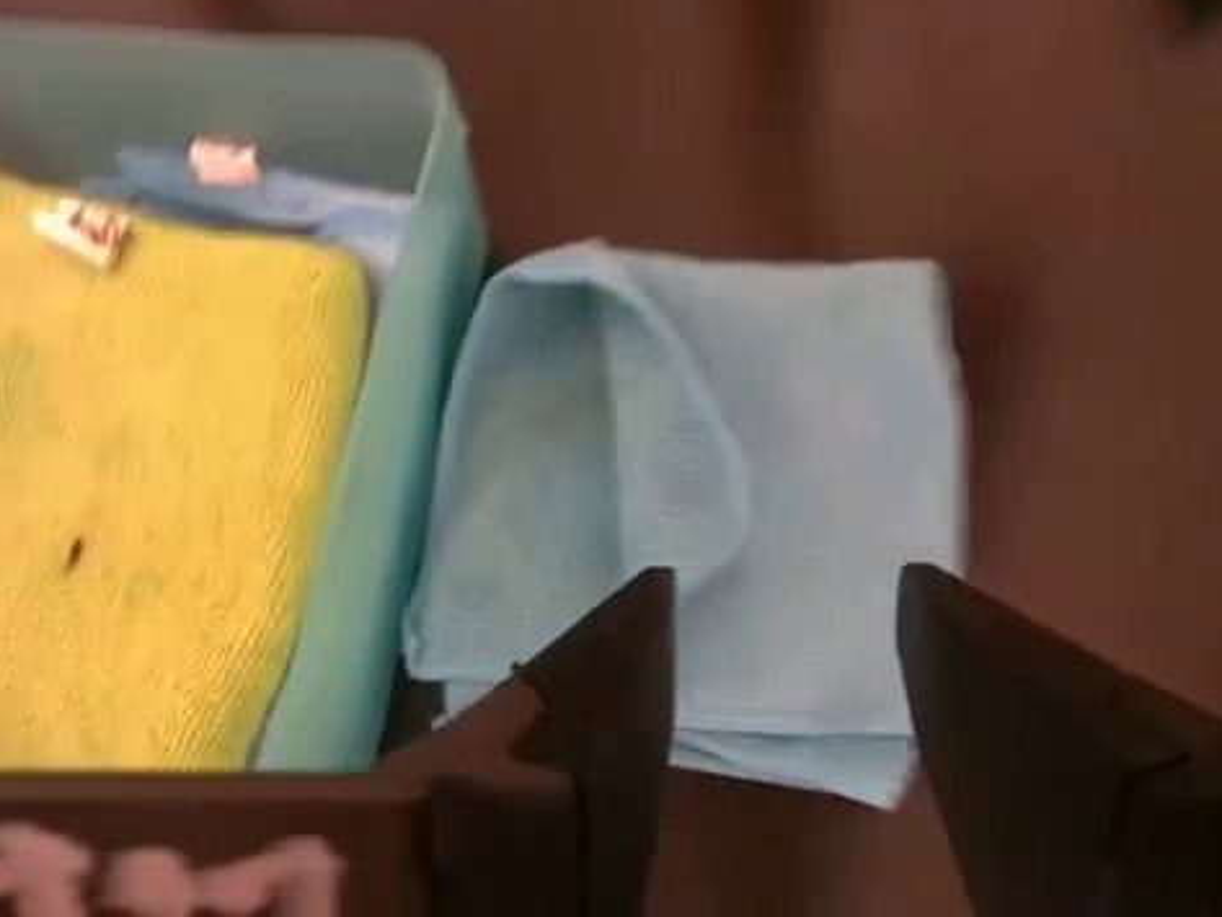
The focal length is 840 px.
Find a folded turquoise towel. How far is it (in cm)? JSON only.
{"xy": [727, 479], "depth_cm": 24.6}
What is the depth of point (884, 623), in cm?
24.3
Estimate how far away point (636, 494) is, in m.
0.258
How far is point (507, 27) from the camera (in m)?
0.322
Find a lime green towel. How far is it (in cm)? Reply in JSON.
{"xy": [135, 453], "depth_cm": 23.2}
